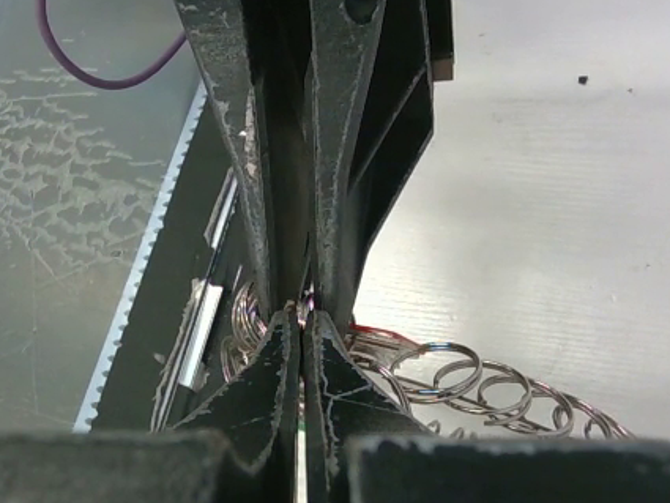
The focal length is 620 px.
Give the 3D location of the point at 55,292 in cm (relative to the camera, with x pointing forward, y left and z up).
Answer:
(45.5, 21.1, -3.1)

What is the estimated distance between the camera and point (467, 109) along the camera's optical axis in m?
0.413

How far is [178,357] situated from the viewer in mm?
400

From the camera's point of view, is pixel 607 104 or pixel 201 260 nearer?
pixel 607 104

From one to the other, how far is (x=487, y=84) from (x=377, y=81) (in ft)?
0.927

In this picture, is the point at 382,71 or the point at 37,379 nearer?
the point at 382,71

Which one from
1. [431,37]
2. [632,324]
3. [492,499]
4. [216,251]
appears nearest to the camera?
[492,499]

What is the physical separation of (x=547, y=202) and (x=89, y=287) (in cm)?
32.2

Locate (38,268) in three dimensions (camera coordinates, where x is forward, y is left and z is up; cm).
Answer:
(47.0, 23.1, -1.3)

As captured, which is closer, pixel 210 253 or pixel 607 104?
pixel 607 104

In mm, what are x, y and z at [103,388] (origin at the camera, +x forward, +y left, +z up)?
(408, 156, -92)

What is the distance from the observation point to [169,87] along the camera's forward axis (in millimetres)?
509

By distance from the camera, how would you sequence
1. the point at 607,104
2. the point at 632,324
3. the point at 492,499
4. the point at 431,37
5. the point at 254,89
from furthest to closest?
the point at 607,104 > the point at 632,324 > the point at 431,37 > the point at 254,89 > the point at 492,499

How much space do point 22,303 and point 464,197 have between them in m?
0.335

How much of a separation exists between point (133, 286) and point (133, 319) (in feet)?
0.084

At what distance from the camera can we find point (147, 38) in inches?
21.47

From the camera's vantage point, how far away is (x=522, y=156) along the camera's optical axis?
386 mm

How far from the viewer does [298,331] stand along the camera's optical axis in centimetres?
12.6

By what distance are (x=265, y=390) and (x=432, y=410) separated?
0.264 meters

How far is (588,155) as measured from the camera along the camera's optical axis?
1.226 feet

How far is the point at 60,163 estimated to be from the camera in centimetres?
51.2

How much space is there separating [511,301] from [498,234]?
1.71 inches

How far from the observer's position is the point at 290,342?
117 millimetres
